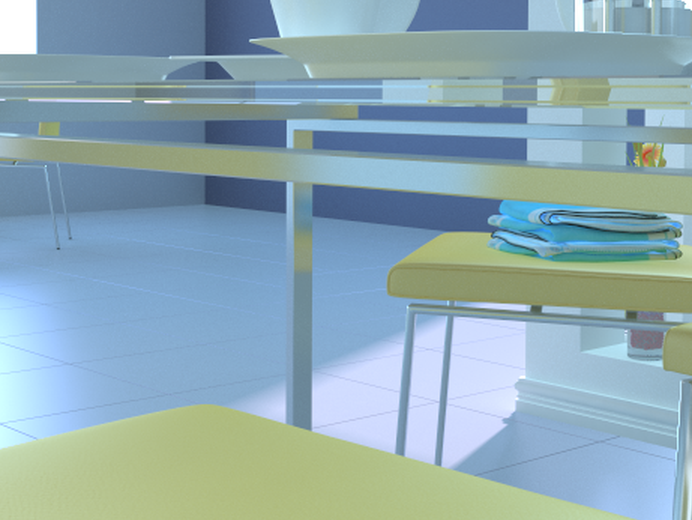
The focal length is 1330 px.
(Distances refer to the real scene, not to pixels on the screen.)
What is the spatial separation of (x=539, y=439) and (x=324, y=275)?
2090 mm

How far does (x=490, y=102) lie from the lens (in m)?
0.52

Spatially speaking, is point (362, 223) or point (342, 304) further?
point (362, 223)

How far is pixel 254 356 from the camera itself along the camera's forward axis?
3006 millimetres

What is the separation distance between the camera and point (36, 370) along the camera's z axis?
2861 mm

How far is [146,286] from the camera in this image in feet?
13.4

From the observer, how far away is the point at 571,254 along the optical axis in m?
1.64

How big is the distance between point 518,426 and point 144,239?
10.6 ft

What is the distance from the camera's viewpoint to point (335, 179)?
0.65m

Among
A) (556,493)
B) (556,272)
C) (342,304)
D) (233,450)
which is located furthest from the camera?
(342,304)

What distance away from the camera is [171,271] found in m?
4.44

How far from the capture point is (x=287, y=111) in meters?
1.56

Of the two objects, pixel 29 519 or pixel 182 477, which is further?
pixel 182 477

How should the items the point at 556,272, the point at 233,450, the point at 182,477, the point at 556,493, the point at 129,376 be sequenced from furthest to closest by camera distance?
the point at 129,376 > the point at 556,493 > the point at 556,272 > the point at 233,450 > the point at 182,477

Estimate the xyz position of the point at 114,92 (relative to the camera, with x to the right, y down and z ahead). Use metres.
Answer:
(-0.13, -0.09, 0.74)

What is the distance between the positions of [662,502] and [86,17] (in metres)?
5.14

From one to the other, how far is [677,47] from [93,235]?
199 inches

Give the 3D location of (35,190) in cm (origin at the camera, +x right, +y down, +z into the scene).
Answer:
(-150, -34, 645)

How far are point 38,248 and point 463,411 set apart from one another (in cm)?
293

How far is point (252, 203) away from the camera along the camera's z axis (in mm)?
6778

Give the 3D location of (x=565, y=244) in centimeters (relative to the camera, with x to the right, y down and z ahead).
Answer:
(27, -2, 165)

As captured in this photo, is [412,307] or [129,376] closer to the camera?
[412,307]

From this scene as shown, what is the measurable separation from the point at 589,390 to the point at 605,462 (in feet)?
0.79
